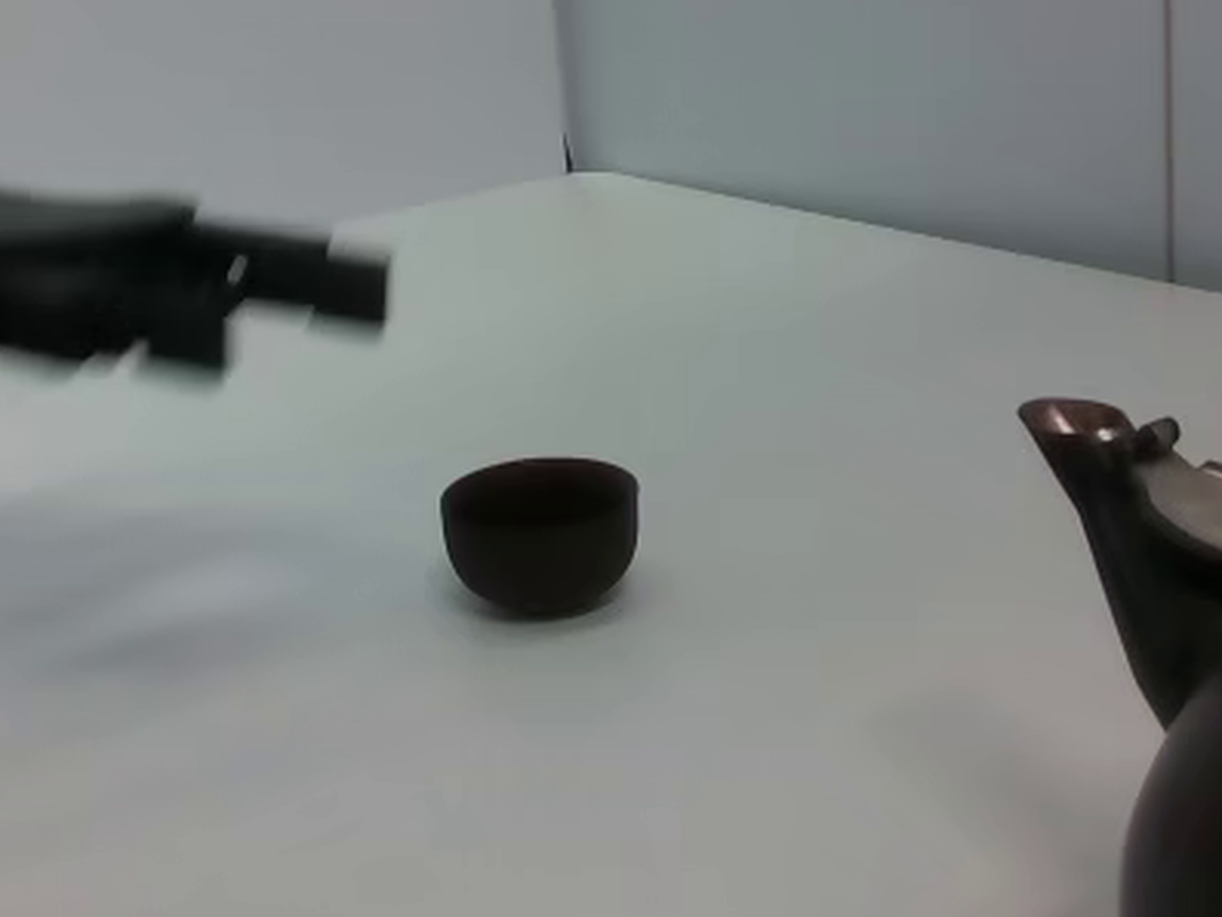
Does the spout at pixel x=1131, y=493 miss out on being the less distant of it and the teacup at pixel x=540, y=530 from the lens?
no

If the teacup at pixel x=540, y=530 is going to bump into the spout at pixel x=1131, y=493 by moving sideways, it has to move which way in the picture, right or left?
right

If the arms must not cross, with one working from the image's left and the other from its right, which object goes to the left arm, the spout at pixel x=1131, y=493 or the teacup at pixel x=540, y=530?
the teacup

